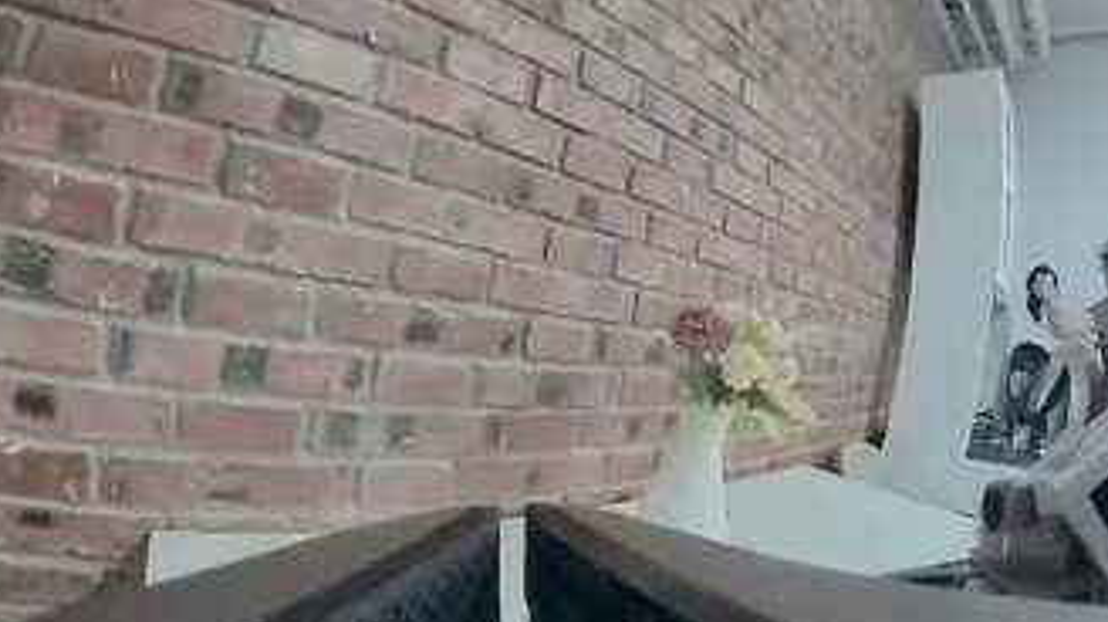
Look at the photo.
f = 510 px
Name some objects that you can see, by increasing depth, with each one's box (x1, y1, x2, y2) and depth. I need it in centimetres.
1. flower bouquet: [669, 304, 811, 426], 46.3 cm
2. white vase: [635, 406, 736, 541], 51.4 cm
3. white cabinet: [882, 71, 1017, 510], 124.0 cm

